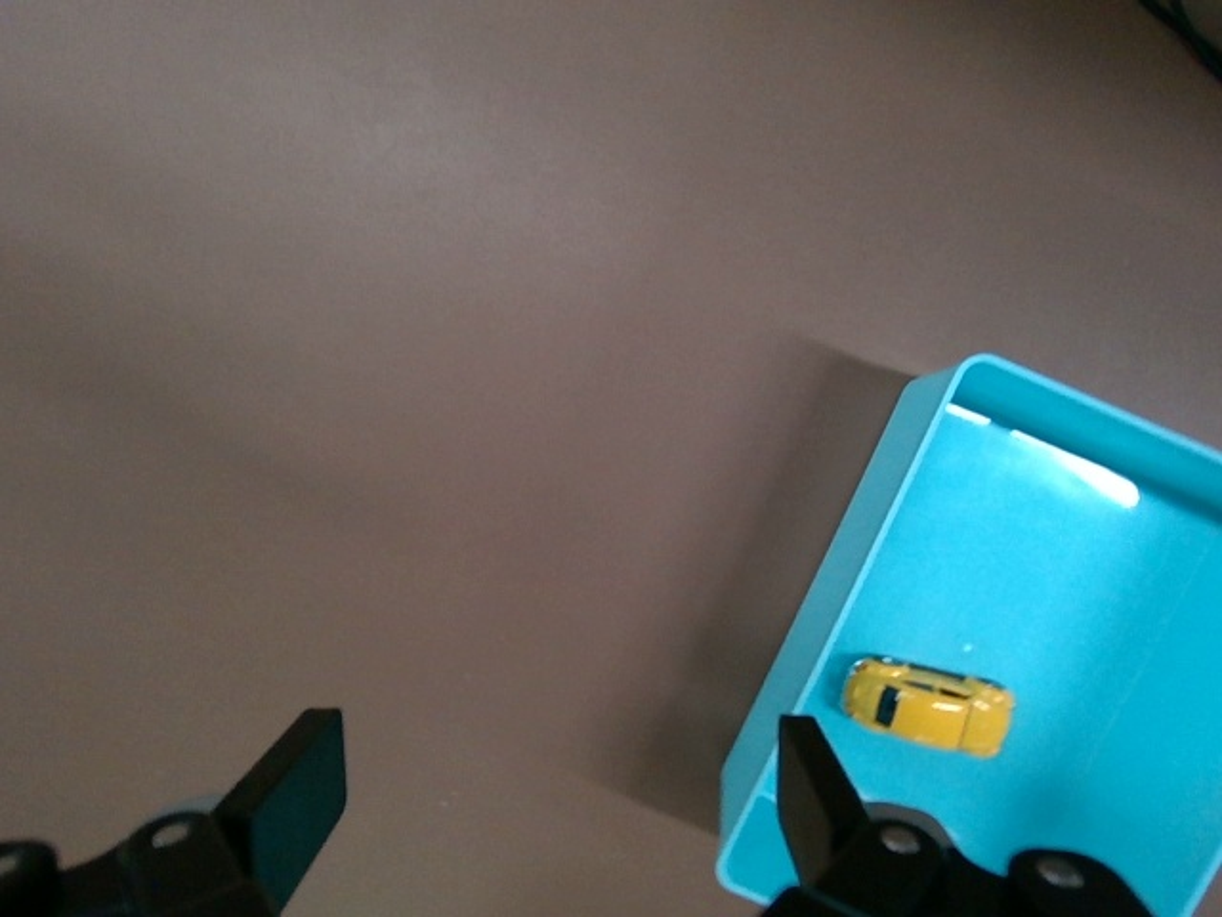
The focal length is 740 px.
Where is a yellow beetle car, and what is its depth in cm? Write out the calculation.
Position in the image: (923, 705)
Edges: (844, 687), (1008, 724)
Apparent size = √((1008 - 844)² + (724 - 687)²) = 168 px
Physical size ≈ 10.1 cm
Depth = focal length · physical size / apparent size = 740 · 10.1 / 168 = 44.5 cm
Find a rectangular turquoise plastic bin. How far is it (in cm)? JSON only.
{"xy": [1028, 543], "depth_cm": 47.5}
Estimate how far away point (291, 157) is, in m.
0.48
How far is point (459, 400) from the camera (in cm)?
48.7
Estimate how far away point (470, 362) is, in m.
0.48
